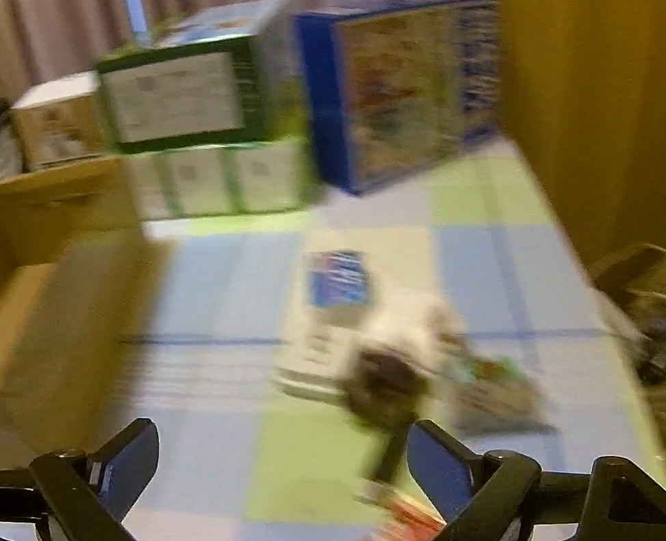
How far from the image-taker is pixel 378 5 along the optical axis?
539 millimetres

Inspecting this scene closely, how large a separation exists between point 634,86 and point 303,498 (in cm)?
81.4

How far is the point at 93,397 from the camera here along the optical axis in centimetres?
38.0

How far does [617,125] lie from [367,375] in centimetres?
70.4

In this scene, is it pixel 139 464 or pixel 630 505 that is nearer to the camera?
pixel 630 505

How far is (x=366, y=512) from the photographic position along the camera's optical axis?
31.2 cm

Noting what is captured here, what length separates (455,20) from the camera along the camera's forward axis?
58.4 centimetres

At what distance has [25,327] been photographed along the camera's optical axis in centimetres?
29.2

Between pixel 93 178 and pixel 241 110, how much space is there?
0.595ft

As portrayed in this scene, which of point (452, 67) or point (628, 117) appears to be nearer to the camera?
point (452, 67)

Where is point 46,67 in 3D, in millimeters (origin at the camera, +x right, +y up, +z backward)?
(-958, 721, -1447)

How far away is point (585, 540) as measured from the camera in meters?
0.059

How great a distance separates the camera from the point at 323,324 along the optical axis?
439 mm

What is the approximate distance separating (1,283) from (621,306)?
3.545 ft

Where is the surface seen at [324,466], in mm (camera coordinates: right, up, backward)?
(-4, -139, -345)

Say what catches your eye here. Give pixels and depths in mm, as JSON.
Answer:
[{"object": "small clutter", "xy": [392, 360], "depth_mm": 371}]

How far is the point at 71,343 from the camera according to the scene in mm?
353

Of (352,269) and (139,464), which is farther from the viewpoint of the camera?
(352,269)
